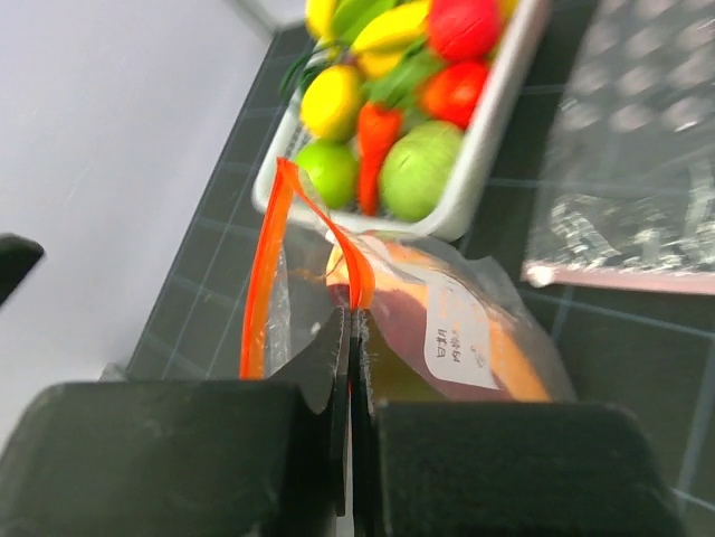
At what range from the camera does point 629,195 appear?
360mm

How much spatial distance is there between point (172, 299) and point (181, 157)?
0.265 metres

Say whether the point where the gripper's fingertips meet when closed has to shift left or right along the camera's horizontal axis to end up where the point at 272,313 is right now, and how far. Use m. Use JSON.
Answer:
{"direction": "left", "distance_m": 0.032}

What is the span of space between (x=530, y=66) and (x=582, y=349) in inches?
11.99

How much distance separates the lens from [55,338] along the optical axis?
71.1cm

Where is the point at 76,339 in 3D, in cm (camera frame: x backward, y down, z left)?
(-73.5, 12.1, 47.9)

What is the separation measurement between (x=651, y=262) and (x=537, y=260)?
8.5 centimetres

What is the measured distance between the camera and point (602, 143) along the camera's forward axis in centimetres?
38.7

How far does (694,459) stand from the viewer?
0.286 metres

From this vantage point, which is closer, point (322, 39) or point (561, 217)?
point (561, 217)

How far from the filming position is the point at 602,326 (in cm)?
34.3

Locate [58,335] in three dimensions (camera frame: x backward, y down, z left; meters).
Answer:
(-0.714, 0.110, 0.496)

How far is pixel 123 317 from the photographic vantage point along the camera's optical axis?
78.2 centimetres

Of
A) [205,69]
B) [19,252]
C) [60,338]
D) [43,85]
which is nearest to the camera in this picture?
[19,252]

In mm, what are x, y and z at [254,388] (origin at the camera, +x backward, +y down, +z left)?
(-35, 10, 8)

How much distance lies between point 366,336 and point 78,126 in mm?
752

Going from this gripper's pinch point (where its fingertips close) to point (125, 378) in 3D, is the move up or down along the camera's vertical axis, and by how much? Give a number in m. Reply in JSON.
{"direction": "down", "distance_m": 0.169}

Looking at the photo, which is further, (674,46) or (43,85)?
(43,85)

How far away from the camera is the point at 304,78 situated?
19.44 inches

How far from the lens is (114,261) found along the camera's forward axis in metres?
0.752

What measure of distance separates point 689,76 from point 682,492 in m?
0.326

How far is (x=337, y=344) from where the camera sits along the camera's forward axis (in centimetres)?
10.8

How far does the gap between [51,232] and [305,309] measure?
69.1cm

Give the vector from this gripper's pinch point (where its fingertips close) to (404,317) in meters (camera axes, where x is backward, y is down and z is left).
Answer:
(-0.008, 0.000, -0.019)

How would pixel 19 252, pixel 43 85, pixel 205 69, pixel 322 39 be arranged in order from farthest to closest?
pixel 205 69, pixel 43 85, pixel 322 39, pixel 19 252

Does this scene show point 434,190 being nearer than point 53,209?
Yes

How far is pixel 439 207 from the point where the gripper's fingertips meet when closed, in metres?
0.217
